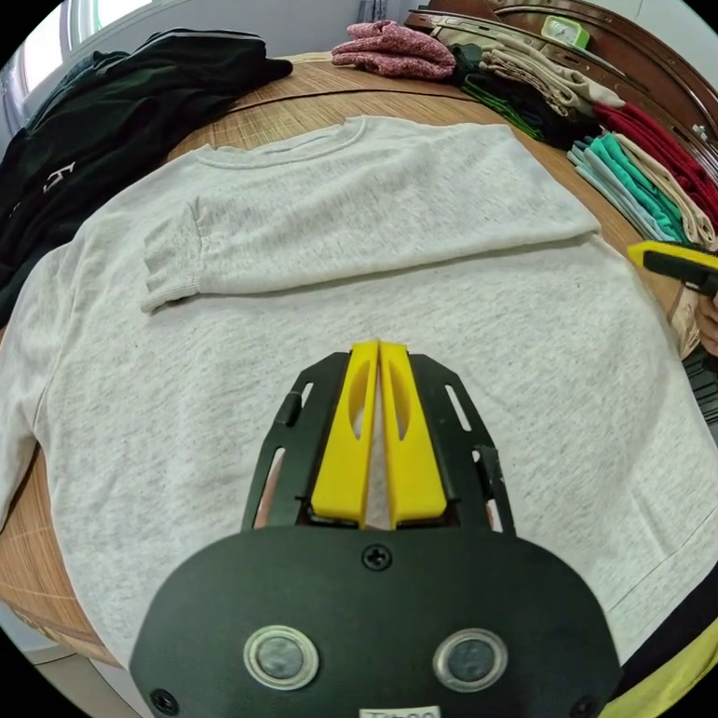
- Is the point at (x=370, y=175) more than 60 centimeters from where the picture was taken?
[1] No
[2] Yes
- 1
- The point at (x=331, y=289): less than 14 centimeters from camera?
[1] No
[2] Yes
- 1
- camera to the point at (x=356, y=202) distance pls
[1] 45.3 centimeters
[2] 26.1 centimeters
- 2
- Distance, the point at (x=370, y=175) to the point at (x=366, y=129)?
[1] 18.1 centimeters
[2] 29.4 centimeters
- 1
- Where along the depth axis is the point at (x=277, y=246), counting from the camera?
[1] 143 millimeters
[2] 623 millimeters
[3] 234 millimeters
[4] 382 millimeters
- 3
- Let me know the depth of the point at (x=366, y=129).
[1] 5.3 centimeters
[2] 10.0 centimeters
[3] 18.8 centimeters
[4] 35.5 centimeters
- 4
